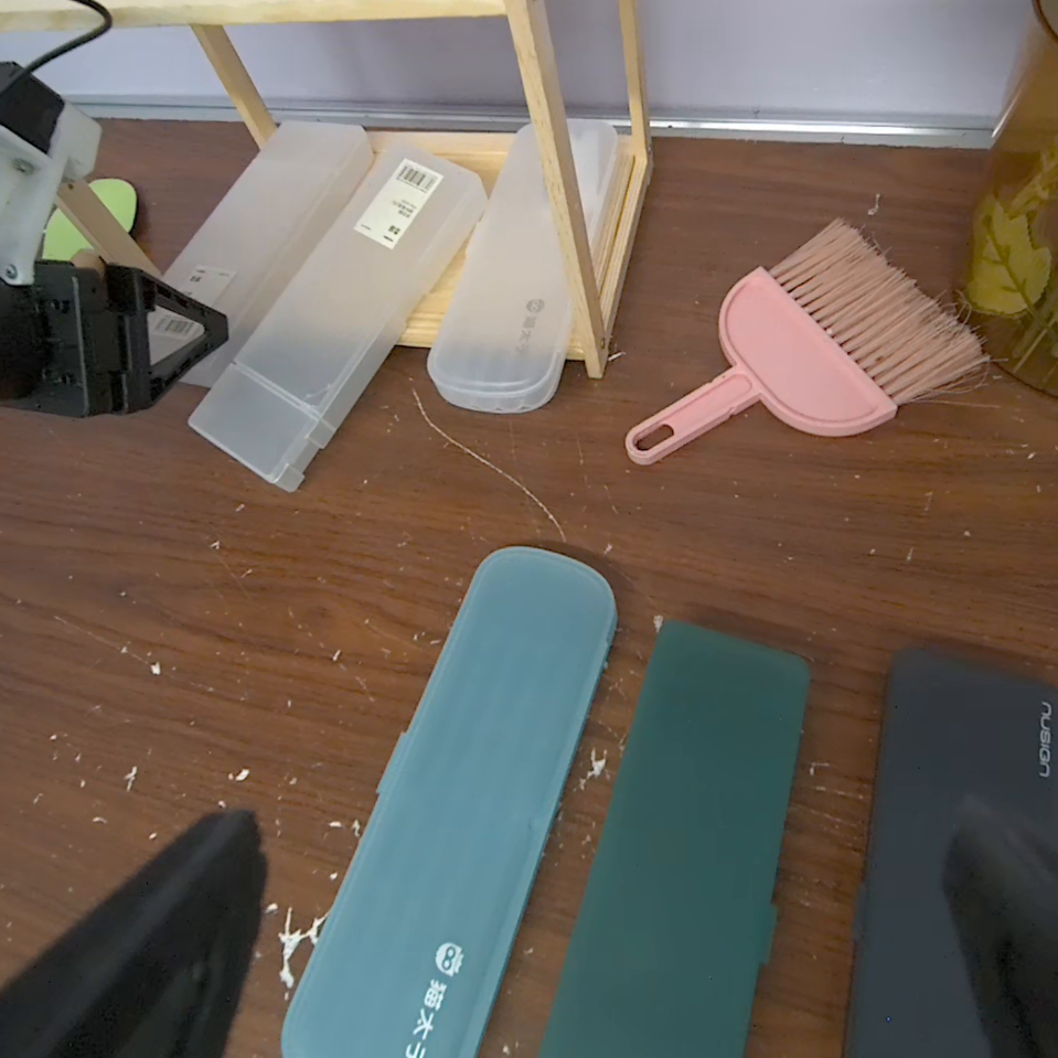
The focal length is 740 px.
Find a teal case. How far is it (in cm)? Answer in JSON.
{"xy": [405, 966], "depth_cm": 29.5}
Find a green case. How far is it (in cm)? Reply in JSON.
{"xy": [677, 916], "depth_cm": 28.7}
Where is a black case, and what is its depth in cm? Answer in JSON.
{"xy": [972, 727], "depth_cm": 30.4}
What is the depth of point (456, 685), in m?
0.354
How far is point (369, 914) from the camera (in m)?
0.308
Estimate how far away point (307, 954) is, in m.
0.318
